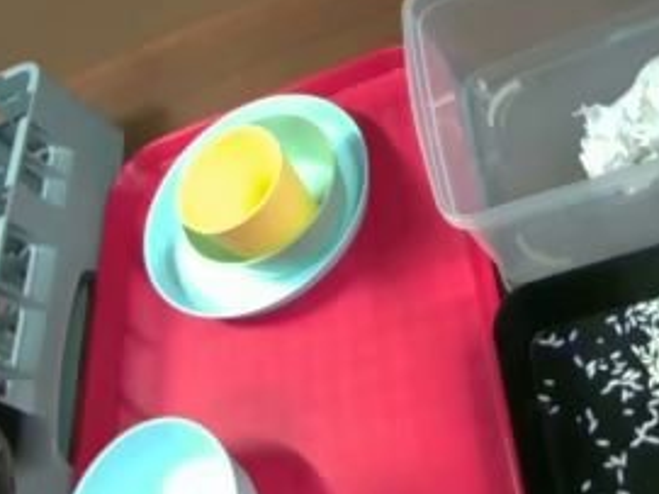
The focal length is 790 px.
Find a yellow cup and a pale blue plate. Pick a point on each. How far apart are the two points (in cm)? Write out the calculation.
Yellow cup: pixel (246, 203), depth ≈ 47.4 cm
Pale blue plate: pixel (210, 288), depth ≈ 55.7 cm
Gap in the image plane ≈ 7.5 cm
Depth gap = 55.7 - 47.4 = 8.3 cm
Distance = sqrt(gap in the image plane^2 + depth gap^2) = sqrt(7.5^2 + 8.3^2) = 11.2 cm
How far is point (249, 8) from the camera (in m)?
0.736
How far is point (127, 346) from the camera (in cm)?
56.7
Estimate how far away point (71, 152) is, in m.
0.630
